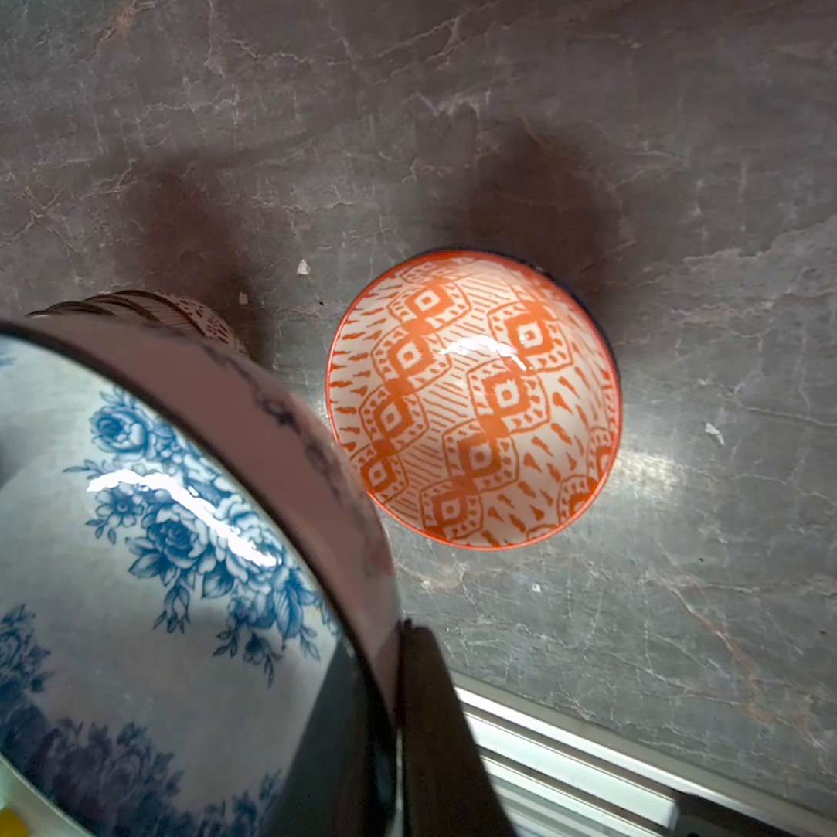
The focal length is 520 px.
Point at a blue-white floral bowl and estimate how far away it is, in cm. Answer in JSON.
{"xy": [128, 632], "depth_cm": 14.1}
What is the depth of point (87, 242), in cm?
35.8
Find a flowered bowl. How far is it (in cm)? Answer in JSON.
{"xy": [474, 384], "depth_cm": 25.4}
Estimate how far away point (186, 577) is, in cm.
14.6
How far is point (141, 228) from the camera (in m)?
0.335
